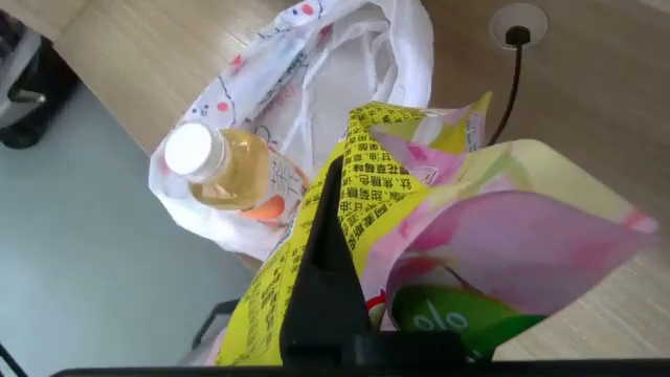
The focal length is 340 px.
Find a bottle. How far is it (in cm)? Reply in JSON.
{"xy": [245, 179], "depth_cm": 25.7}
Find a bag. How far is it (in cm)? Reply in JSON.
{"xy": [340, 56], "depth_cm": 41.2}
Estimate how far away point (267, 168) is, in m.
0.274
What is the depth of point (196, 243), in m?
1.223
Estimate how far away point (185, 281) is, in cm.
119.4
